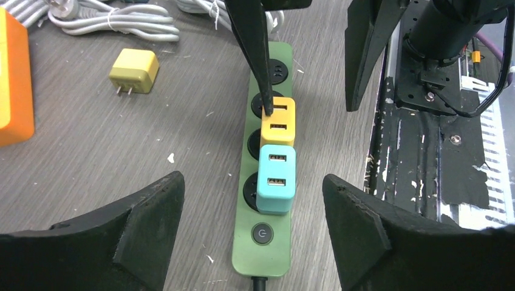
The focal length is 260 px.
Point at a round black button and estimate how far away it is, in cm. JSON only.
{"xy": [262, 230], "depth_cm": 20.6}
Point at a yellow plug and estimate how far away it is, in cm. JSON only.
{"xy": [135, 69], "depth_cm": 28.6}
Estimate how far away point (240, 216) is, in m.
0.212
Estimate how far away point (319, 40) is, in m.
0.348
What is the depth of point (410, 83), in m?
0.304
